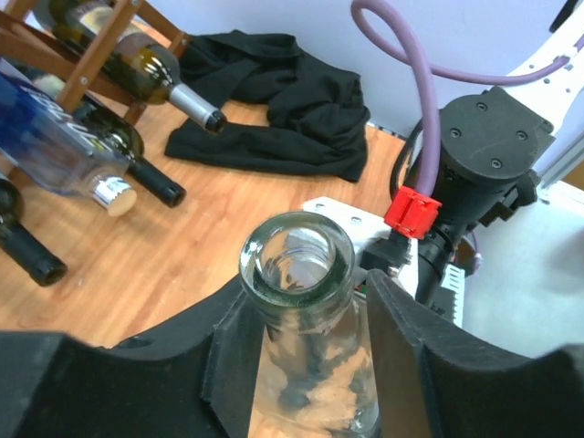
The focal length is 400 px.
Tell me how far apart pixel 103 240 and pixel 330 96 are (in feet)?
1.437

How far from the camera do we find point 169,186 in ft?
1.583

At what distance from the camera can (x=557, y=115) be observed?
28.8 cm

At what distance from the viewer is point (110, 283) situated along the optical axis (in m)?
0.490

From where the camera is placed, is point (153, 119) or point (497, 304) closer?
point (497, 304)

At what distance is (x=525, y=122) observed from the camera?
0.216m

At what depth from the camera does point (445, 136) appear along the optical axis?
0.681 ft

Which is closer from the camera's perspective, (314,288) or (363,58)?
(314,288)

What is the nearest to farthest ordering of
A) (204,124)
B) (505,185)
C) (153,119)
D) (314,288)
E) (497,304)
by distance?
(314,288), (505,185), (204,124), (497,304), (153,119)

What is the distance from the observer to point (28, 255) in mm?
396

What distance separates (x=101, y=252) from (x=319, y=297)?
1.565ft

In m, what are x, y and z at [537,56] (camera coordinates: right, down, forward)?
(0.198, -0.132, 0.305)

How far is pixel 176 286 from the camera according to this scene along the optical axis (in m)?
0.506

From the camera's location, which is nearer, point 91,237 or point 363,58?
point 91,237

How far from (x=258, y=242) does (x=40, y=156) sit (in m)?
0.368

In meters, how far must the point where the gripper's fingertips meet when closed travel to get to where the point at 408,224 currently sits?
0.051

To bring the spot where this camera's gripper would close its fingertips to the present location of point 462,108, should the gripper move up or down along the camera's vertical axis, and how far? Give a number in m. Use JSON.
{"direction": "up", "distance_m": 0.083}

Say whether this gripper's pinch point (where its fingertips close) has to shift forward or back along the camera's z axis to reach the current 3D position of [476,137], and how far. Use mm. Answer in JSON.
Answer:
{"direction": "forward", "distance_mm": 60}

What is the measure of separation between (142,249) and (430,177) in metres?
0.437

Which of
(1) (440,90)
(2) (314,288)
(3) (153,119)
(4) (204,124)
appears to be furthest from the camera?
(1) (440,90)

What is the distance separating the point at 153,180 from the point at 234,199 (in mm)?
145

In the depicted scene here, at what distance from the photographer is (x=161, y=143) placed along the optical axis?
640 millimetres

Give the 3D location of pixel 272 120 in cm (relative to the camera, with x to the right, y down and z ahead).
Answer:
(-3.3, -17.2, 69.8)

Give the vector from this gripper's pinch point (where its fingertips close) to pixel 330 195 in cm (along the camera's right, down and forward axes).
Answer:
(5.6, -5.9, 50.9)

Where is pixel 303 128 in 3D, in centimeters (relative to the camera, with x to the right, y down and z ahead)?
(2.0, -15.4, 67.4)

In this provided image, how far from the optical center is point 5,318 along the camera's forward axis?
0.441 meters

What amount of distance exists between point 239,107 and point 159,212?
0.895 feet
